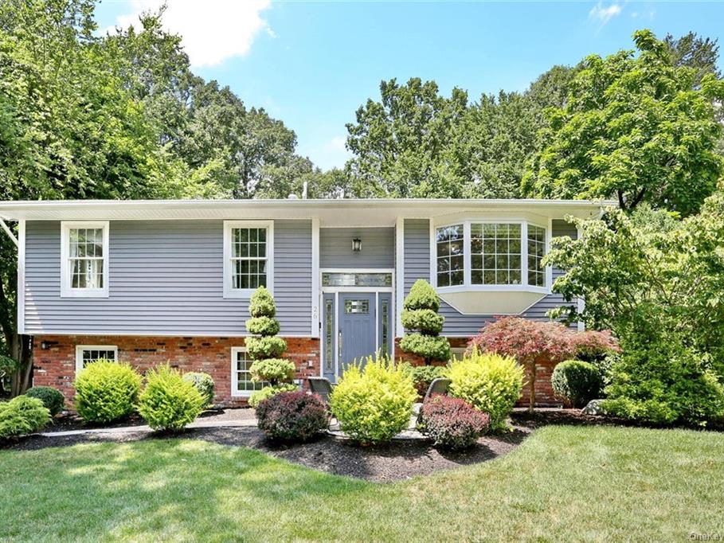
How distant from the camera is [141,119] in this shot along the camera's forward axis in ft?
49.3

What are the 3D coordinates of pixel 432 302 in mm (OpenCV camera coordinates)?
(1284, 574, 8487)

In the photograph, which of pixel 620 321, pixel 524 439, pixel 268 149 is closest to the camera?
pixel 524 439

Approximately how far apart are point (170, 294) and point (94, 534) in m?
5.94

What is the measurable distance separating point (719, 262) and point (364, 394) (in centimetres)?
524

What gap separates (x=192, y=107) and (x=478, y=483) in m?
26.6

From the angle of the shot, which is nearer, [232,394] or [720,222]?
[720,222]

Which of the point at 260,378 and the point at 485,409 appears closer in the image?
the point at 485,409

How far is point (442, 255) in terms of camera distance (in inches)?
359

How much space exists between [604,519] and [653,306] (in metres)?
4.07

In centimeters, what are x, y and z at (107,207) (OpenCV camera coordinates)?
(-479, -120, 849)

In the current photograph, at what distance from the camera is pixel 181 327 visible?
9.01 m

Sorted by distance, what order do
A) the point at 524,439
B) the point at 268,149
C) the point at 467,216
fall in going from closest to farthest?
the point at 524,439, the point at 467,216, the point at 268,149

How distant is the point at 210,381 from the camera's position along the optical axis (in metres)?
8.39

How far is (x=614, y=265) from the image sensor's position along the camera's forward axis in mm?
7061

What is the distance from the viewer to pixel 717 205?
296 inches

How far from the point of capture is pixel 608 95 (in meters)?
14.5

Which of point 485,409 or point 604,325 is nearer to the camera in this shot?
point 485,409

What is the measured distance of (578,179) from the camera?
14.4 m

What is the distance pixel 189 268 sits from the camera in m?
9.15

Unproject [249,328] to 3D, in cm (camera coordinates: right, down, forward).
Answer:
(-205, 103, 832)

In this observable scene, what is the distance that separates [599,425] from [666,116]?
1068cm

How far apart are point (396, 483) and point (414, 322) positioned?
3.83 meters
